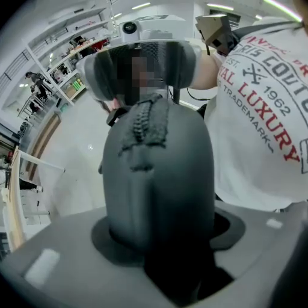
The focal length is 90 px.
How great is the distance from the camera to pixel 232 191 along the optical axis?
7.15 inches

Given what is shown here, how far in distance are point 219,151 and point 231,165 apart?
52mm

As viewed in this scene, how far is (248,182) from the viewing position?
0.425 feet

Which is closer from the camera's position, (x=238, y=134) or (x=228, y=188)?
(x=238, y=134)

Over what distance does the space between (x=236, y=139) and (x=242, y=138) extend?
0.01 meters

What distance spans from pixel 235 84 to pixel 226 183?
0.25 meters

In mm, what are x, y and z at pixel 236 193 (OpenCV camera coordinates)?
(215, 110, 171)

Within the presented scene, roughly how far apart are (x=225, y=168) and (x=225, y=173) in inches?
0.56

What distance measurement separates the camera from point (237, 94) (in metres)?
0.11

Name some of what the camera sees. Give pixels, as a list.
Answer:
- dark glasses case (159, 181)

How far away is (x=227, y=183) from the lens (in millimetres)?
196

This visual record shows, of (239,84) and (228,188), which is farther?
(228,188)

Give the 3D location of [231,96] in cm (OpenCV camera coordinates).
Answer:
(15.7, -12.4, 12.8)

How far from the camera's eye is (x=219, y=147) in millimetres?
204

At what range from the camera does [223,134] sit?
18.2 centimetres

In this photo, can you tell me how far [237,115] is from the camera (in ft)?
0.42

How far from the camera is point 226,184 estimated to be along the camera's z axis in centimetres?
20.0
